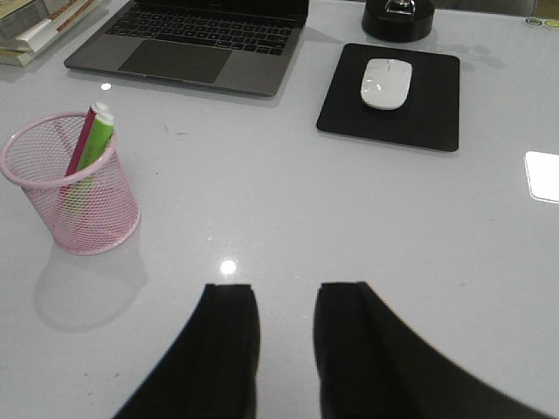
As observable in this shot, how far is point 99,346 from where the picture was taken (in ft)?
1.129

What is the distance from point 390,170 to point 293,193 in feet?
0.368

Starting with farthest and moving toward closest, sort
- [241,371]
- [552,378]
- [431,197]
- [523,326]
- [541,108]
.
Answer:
[541,108], [431,197], [523,326], [552,378], [241,371]

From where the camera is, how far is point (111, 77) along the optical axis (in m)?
0.596

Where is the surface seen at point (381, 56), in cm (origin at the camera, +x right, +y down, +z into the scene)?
(15.1, -20.6, 62.3)

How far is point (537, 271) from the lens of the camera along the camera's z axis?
0.385 m

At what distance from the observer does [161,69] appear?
592 mm

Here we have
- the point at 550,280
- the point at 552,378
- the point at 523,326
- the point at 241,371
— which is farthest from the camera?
the point at 550,280

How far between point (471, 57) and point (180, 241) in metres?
0.489

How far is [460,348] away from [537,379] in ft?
0.184

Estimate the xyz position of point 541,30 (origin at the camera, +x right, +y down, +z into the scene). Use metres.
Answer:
(0.407, -0.259, 0.666)

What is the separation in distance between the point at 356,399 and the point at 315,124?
472mm

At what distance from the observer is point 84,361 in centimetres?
33.6

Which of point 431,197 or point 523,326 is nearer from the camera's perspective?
point 523,326

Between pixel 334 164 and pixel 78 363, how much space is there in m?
0.309

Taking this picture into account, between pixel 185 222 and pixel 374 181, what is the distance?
20.2cm

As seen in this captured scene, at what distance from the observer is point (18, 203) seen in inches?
17.55

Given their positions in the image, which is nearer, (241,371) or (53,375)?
(241,371)

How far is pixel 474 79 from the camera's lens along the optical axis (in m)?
0.583

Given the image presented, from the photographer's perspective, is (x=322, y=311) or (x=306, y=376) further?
(x=306, y=376)

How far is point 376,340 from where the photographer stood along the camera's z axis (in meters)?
0.084

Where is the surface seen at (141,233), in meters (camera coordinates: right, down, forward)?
(-0.130, 0.033, 0.418)

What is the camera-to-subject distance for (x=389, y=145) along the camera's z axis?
0.499 m
